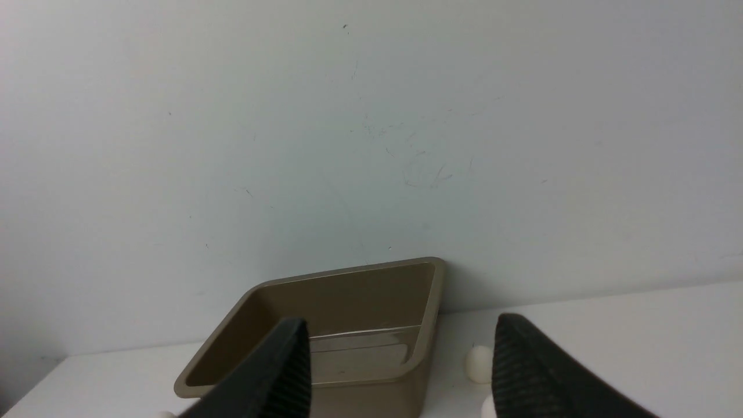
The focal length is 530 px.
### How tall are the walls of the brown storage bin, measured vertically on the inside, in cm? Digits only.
9.0

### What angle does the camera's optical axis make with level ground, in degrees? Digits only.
21

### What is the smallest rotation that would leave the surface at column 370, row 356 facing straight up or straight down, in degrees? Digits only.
1

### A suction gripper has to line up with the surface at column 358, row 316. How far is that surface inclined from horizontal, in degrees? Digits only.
82

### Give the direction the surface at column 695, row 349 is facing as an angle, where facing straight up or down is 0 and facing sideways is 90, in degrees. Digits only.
0

